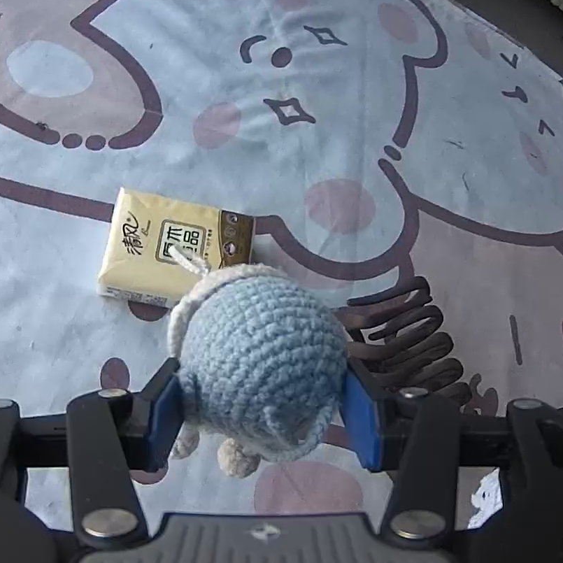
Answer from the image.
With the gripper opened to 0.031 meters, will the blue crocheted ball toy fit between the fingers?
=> No.
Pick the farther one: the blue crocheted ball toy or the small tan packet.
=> The small tan packet.
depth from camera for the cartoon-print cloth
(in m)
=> 0.348 meters.
